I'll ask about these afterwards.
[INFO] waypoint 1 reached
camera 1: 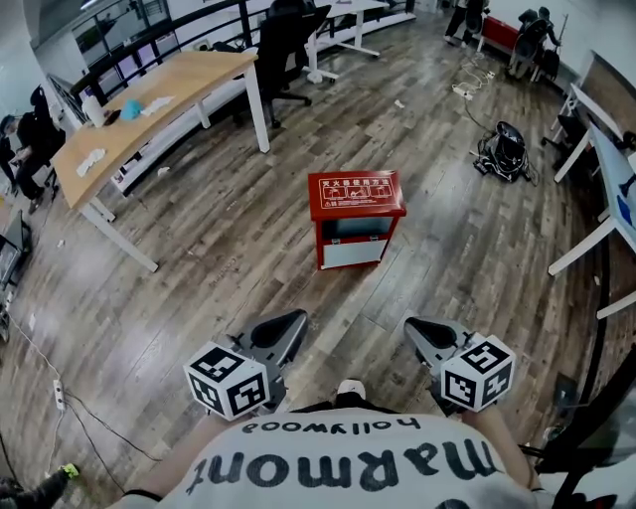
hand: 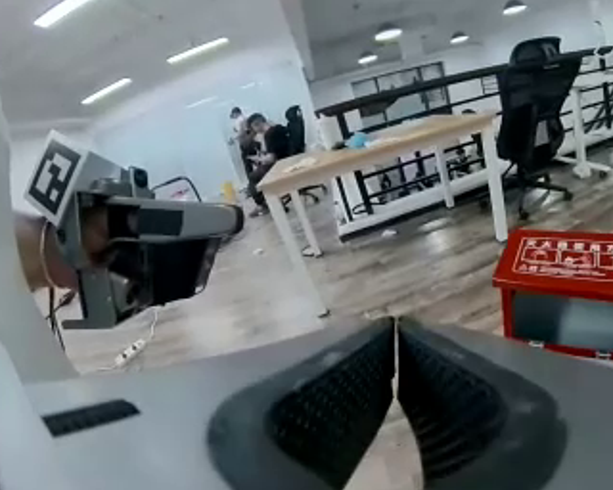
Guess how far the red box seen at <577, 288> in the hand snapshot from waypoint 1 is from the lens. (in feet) 1.4ft
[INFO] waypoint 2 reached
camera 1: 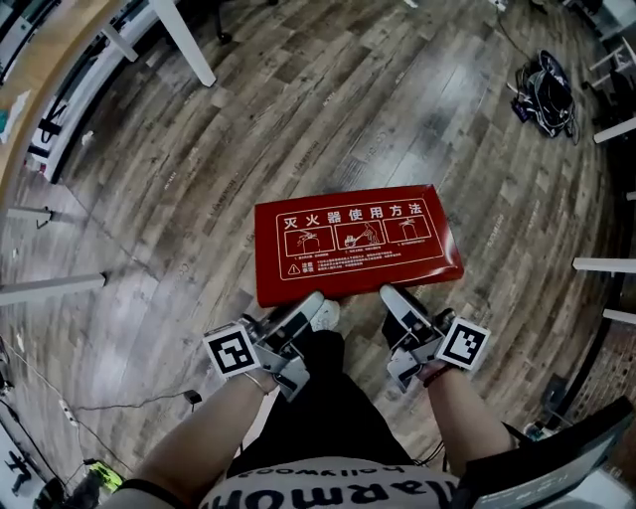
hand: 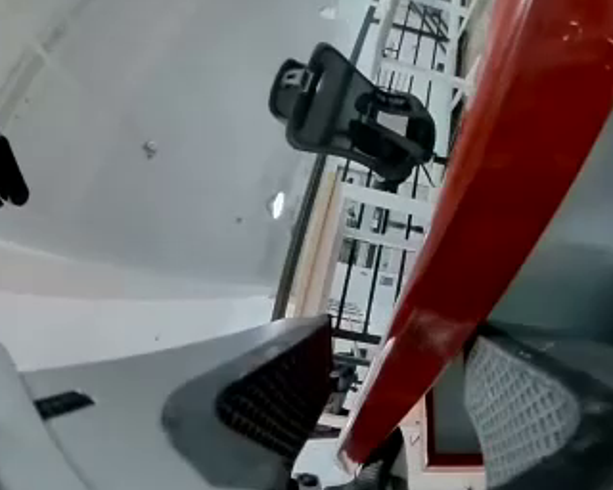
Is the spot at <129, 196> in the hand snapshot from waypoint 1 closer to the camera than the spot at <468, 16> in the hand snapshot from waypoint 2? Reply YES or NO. YES
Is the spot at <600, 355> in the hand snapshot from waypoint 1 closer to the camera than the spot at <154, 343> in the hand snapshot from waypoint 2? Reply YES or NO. YES
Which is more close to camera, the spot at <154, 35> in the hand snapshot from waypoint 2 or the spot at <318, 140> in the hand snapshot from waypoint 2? The spot at <318, 140> in the hand snapshot from waypoint 2
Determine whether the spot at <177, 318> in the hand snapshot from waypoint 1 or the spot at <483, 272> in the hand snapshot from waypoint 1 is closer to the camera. The spot at <483, 272> in the hand snapshot from waypoint 1
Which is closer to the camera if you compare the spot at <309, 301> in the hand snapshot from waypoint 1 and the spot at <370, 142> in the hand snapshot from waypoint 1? The spot at <370, 142> in the hand snapshot from waypoint 1
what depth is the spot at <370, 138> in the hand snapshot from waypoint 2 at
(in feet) 4.1ft
